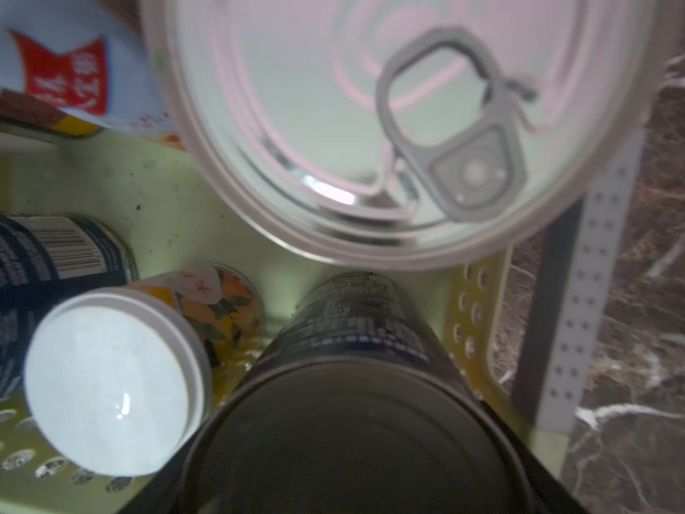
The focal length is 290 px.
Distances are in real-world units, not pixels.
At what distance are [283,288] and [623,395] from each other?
7.98 inches

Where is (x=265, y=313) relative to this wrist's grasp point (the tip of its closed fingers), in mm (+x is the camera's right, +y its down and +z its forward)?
(-47, -19, 79)

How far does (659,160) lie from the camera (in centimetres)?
14.7

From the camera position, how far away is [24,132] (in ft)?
0.457

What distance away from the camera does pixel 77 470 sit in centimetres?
11.5

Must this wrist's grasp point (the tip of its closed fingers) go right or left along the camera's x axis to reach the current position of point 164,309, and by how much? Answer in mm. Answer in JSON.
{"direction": "left", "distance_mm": 64}

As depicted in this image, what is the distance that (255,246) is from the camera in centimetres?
16.9

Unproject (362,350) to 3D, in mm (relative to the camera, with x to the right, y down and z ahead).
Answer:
(4, 19, 65)

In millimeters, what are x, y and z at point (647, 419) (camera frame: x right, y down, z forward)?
(174, 86, 164)

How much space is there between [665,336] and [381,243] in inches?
7.97

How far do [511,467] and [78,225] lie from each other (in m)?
0.211

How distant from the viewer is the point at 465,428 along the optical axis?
6.1 centimetres

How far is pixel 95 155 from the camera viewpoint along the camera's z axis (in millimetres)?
170

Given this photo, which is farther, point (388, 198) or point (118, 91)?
point (118, 91)

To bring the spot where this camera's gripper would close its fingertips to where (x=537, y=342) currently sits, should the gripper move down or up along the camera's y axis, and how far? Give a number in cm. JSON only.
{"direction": "up", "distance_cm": 2.8}

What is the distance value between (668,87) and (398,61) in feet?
0.601

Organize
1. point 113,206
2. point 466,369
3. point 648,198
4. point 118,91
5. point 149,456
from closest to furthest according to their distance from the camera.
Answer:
point 118,91 < point 149,456 < point 466,369 < point 648,198 < point 113,206

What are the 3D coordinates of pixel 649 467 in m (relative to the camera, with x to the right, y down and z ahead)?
(0.179, 0.114, 0.167)

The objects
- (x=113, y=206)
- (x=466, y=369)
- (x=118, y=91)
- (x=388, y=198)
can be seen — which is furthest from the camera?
(x=113, y=206)

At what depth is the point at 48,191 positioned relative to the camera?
175 mm

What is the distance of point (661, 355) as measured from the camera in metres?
0.159

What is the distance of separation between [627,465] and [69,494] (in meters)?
0.278

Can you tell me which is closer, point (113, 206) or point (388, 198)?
point (388, 198)

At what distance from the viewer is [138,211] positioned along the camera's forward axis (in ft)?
0.564

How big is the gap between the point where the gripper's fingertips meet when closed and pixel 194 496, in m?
0.046

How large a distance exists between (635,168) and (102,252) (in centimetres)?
22.1

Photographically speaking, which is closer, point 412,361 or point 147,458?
point 412,361
